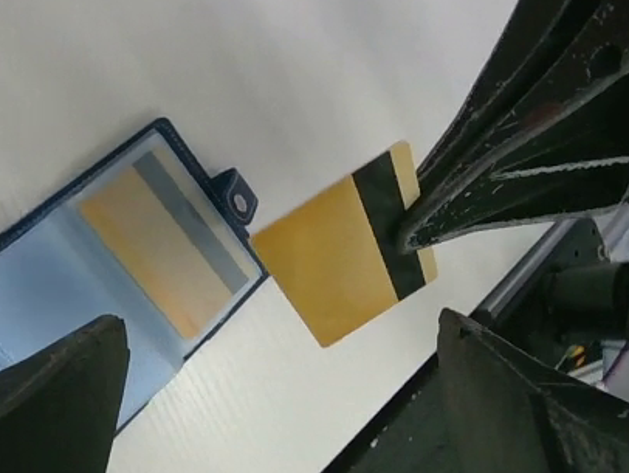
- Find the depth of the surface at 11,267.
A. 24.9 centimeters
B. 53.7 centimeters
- A
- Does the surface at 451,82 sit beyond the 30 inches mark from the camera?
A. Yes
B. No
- B
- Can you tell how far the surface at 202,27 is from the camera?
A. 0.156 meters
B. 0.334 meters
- B
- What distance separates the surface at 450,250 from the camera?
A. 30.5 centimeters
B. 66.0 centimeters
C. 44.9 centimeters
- C
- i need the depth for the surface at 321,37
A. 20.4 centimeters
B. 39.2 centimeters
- B
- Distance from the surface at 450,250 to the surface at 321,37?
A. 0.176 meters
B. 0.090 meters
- A
